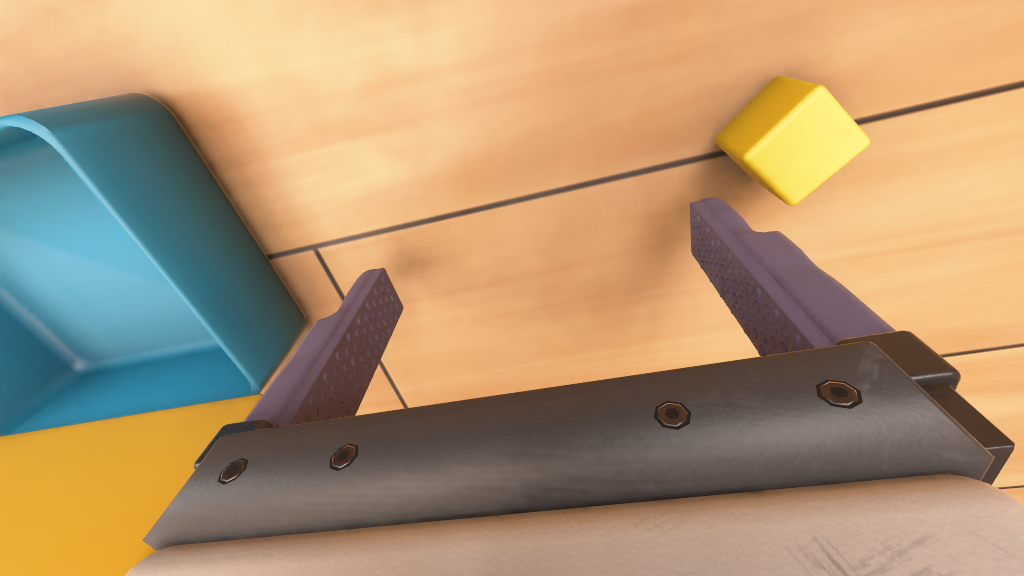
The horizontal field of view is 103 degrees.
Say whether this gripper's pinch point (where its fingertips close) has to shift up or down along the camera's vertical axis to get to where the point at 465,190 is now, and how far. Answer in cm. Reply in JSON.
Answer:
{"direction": "up", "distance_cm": 2.7}

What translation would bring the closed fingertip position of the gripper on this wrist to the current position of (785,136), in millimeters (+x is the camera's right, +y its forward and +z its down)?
(71, -34, -33)

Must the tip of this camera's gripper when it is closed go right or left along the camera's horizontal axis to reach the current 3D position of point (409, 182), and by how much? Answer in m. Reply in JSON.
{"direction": "left", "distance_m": 0.047}

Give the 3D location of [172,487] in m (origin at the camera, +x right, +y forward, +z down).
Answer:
(-0.107, 0.129, 0.063)

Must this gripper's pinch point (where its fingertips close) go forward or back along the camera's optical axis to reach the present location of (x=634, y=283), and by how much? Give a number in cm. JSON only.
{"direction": "forward", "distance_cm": 2.6}

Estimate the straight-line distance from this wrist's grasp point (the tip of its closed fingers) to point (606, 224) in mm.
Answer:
35

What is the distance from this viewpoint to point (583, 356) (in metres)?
0.202

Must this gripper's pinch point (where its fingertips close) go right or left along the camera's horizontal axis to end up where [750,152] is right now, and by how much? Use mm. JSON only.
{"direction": "right", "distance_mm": 63}

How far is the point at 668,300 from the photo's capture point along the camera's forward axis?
0.597 feet

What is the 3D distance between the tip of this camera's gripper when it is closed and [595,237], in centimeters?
3.2

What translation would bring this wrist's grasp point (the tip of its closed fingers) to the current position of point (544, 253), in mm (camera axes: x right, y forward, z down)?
(6, 20, -4)

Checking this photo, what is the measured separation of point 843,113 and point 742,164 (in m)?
0.027

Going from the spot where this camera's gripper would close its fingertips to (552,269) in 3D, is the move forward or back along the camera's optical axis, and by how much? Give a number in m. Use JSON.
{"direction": "forward", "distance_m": 0.024}

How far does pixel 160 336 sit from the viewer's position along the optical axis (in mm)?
204

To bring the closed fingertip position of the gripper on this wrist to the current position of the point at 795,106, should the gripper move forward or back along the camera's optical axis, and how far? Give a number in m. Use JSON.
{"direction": "back", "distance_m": 0.037}

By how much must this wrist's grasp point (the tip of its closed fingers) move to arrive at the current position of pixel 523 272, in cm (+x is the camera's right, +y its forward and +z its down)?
(-0.3, 2.5, 0.4)

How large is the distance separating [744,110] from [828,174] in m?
0.033

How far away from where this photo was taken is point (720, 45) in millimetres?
129

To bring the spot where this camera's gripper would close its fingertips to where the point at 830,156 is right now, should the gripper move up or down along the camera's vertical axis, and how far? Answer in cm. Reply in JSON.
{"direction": "up", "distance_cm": 2.8}

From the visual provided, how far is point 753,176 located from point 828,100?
3.0cm
